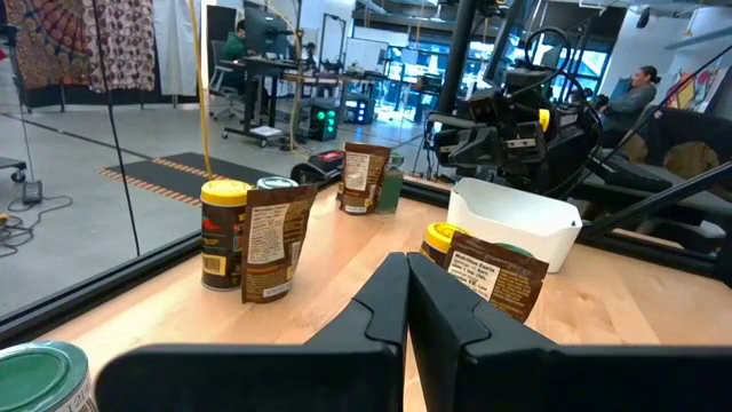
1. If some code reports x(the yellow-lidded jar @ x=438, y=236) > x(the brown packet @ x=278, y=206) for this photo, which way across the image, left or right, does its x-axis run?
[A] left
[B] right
[B] right
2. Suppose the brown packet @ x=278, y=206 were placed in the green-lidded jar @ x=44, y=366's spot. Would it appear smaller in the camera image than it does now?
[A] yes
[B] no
[B] no
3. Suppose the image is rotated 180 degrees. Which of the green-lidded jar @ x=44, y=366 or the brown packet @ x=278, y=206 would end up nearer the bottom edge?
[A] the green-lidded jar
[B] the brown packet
[B] the brown packet
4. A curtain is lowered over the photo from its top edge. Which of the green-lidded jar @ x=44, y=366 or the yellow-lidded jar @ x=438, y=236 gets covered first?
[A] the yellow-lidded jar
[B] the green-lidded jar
[A] the yellow-lidded jar
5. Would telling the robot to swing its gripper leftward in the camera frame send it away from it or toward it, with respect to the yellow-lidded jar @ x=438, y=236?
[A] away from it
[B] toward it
[A] away from it
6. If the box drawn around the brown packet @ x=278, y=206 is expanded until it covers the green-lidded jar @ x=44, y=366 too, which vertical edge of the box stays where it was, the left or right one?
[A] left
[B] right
[B] right
